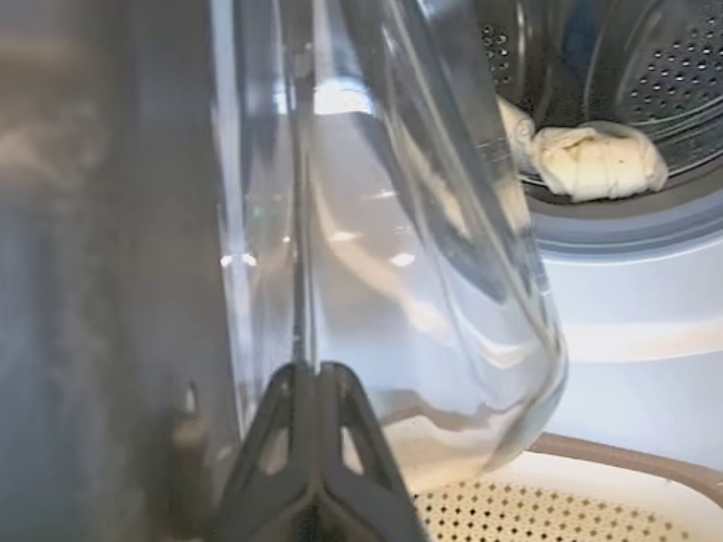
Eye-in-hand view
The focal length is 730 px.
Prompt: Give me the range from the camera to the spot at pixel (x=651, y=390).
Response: ~54.6 centimetres

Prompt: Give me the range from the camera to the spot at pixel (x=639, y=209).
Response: ~49.6 centimetres

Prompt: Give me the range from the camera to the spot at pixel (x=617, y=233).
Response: ~50.3 centimetres

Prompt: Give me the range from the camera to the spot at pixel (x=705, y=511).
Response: ~55.9 centimetres

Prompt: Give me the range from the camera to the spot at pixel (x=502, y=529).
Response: ~64.2 centimetres

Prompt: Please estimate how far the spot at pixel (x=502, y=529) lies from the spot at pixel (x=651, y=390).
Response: ~19.1 centimetres

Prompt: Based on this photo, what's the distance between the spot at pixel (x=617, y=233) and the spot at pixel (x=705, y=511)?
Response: ~23.3 centimetres

